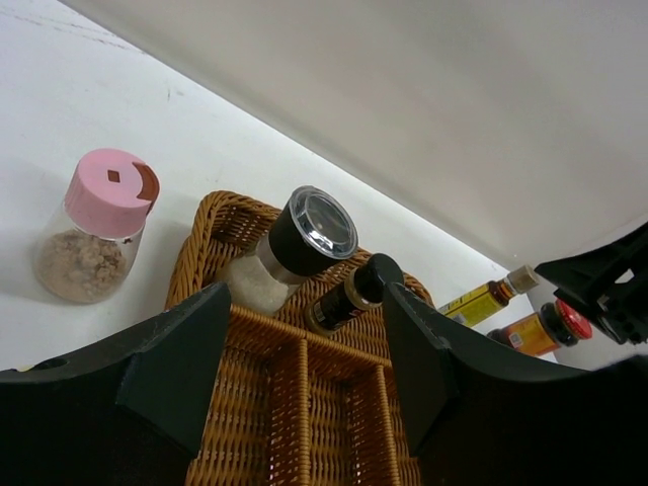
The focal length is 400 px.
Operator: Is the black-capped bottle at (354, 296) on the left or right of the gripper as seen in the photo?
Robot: right
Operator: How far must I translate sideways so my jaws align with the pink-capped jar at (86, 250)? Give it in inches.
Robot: 5.6 in to the left
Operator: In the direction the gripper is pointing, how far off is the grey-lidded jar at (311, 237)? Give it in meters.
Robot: roughly 0.093 m
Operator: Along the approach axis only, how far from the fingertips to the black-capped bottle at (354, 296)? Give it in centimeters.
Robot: roughly 10.9 cm
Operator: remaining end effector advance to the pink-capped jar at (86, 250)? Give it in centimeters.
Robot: roughly 7.5 cm
